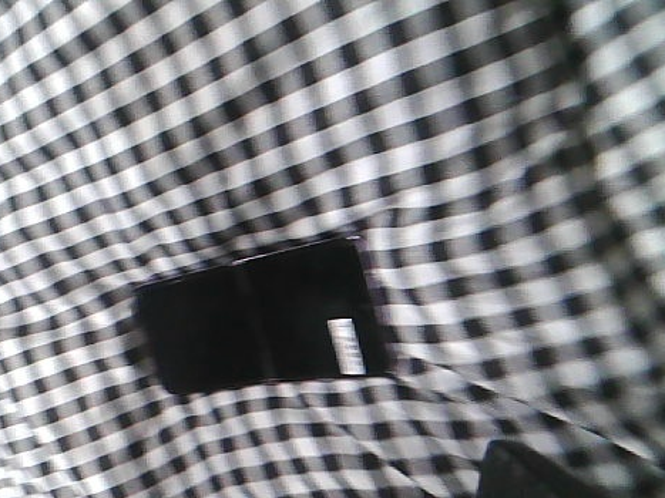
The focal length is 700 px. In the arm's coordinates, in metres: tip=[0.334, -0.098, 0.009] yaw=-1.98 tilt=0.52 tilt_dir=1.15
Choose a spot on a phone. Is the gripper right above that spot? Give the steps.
Phone: at (261, 335)
Where the gripper would land: (494, 231)
Error right in the image ≈ -0.118 m
Error up in the image ≈ -0.080 m
Image right, in the arm's axes = (cos(yaw), sin(yaw)) = (cos(-1.98), sin(-1.98)) = (-0.398, -0.917)
Image up, in the arm's axes = (-sin(yaw), cos(yaw)) = (0.917, -0.398)
Move = error right × image right + error up × image up = -0.118 × (-0.398, -0.917) + (-0.080) × (0.917, -0.398) = (-0.026, 0.140) m
New position = tip + move = (0.334, -0.098) + (-0.026, 0.140) = (0.308, 0.042) m
Length of the move = √((-0.026)² + 0.140²) = 0.142 m
Lined up (within 0.02 m)? 0.142 ≥ 0.02, so no
